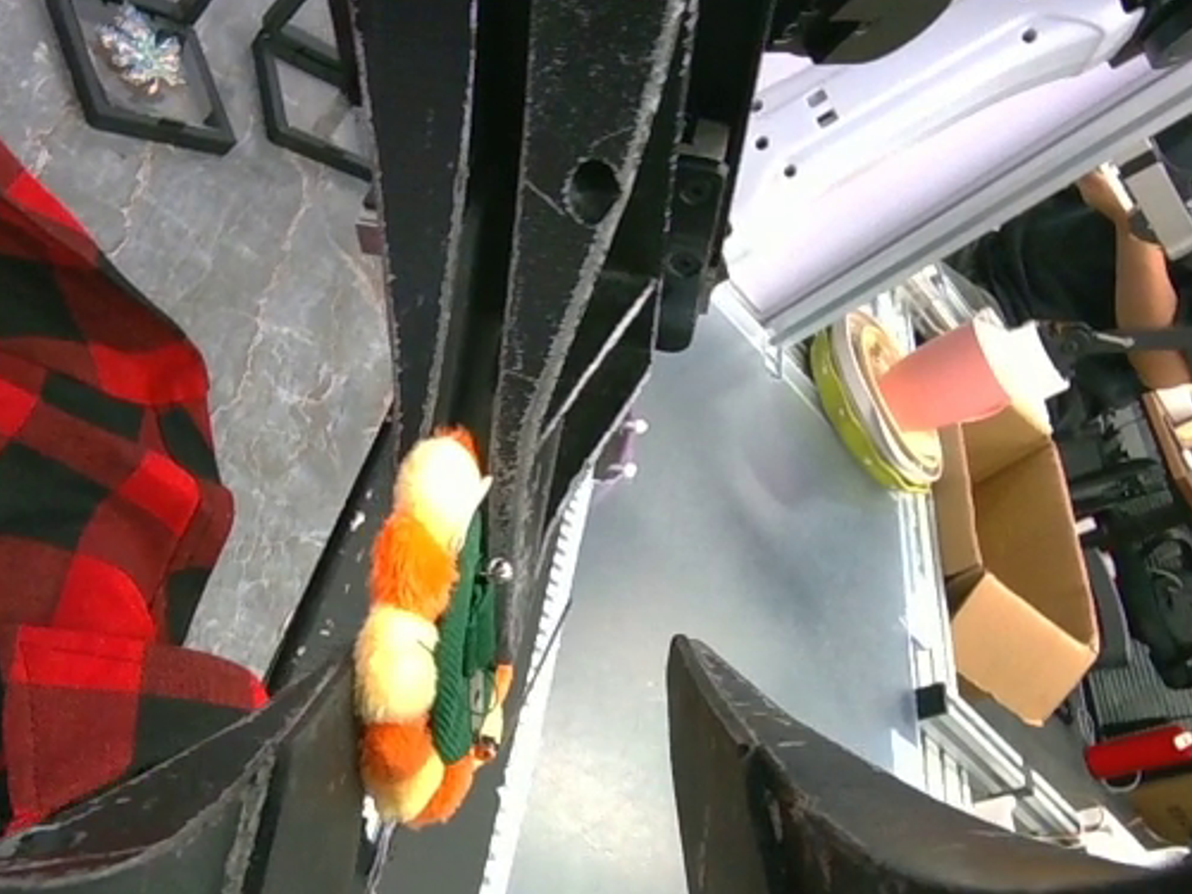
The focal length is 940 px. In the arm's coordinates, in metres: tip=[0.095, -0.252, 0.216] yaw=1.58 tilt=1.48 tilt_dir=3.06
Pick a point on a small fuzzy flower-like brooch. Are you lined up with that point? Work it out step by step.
Small fuzzy flower-like brooch: pixel (418, 635)
Where the gripper would land if it went straight down: (473, 680)
Gap right in the image ~ -0.015 m
Gap up in the image ~ 0.001 m
Image right, in the arm's axes = (cos(yaw), sin(yaw)) = (cos(1.58), sin(1.58)) = (-0.009, 1.000)
Image up, in the arm's axes = (-sin(yaw), cos(yaw)) = (-1.000, -0.009)
Move = gap right * image right + gap up * image up = -0.015 * (-0.009, 1.000) + 0.001 * (-1.000, -0.009) = (-0.001, -0.015) m
Goal = tip + move = (0.095, -0.252) + (-0.001, -0.015) = (0.094, -0.267) m
Distance to move = sqrt((-0.001)**2 + (-0.015)**2) = 0.015 m
Lined up (within 0.02 m)? 0.015 < 0.02, so yes
